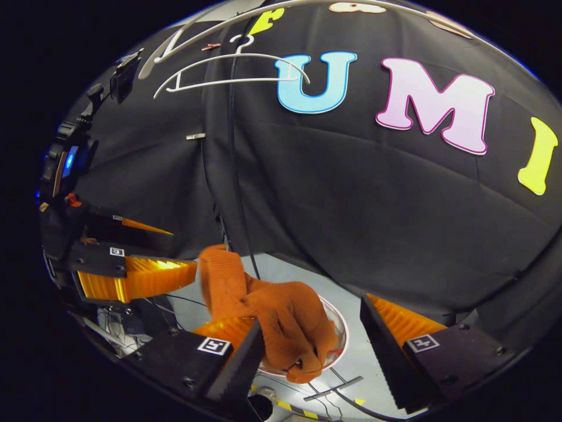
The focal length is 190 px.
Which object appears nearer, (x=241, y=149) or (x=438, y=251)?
(x=438, y=251)

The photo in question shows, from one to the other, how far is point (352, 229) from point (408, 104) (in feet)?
1.741

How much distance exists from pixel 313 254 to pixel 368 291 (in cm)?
32.8

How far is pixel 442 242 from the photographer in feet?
1.415

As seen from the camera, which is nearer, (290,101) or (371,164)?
(371,164)

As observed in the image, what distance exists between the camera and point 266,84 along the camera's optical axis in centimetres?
58.4

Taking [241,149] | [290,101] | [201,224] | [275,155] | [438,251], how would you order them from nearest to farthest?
[438,251] → [290,101] → [275,155] → [241,149] → [201,224]

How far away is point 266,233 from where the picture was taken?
1.006 m

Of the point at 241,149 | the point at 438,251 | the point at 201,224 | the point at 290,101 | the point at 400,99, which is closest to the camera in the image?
the point at 400,99

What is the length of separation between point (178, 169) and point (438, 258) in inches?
49.29

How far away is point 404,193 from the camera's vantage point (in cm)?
47.1

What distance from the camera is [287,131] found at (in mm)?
641

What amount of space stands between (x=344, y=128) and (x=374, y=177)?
7.99 inches

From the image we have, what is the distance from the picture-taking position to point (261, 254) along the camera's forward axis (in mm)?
1038

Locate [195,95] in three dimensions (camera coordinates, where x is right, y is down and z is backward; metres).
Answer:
(-0.489, -0.669, -0.712)

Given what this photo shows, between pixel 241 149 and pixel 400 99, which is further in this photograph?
pixel 241 149

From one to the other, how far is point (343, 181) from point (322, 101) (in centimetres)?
32.2

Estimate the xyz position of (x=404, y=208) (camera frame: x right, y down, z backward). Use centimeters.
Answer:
(38.3, -1.2, -48.7)

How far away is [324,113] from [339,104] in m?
0.064

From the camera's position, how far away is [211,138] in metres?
0.881

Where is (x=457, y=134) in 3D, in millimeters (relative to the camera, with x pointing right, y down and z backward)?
(452, -247, -282)

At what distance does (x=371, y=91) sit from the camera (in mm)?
392

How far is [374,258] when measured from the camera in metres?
0.633
